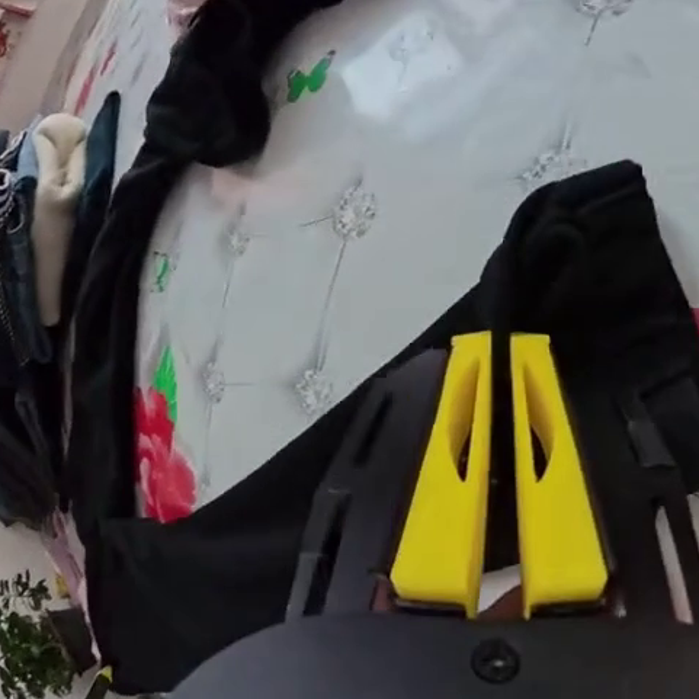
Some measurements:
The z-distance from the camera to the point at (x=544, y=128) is 237 millimetres.
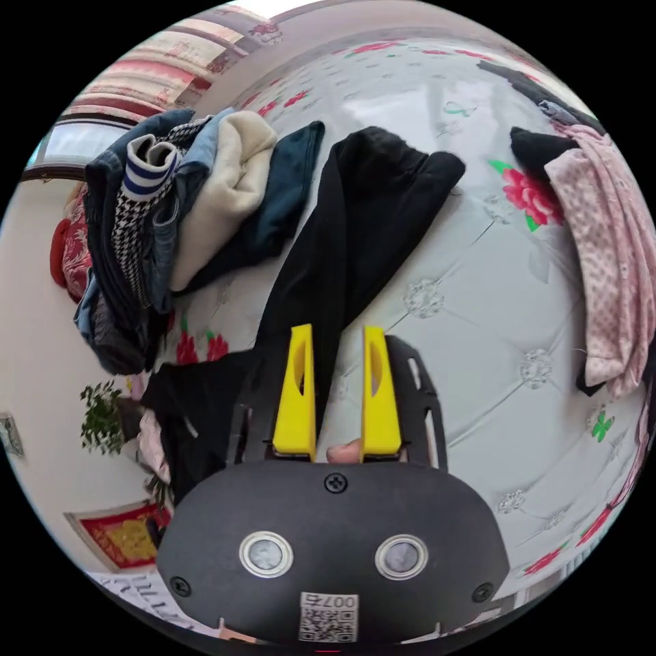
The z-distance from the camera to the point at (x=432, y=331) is 205 millimetres.
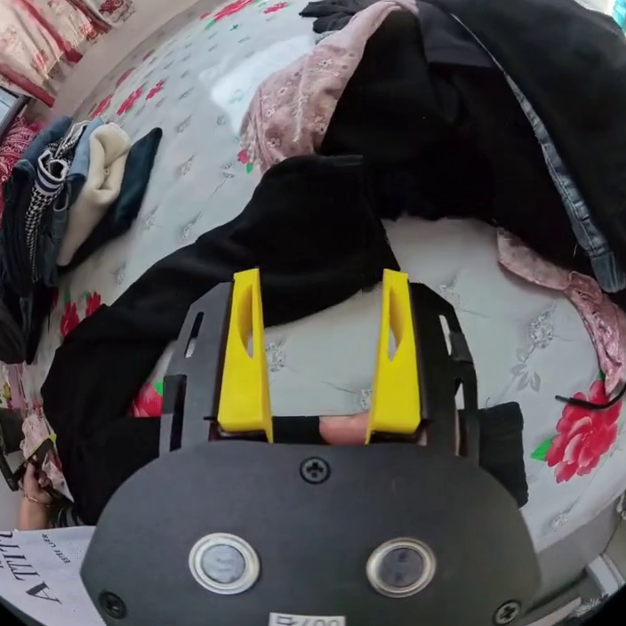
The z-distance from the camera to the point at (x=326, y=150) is 281 millimetres.
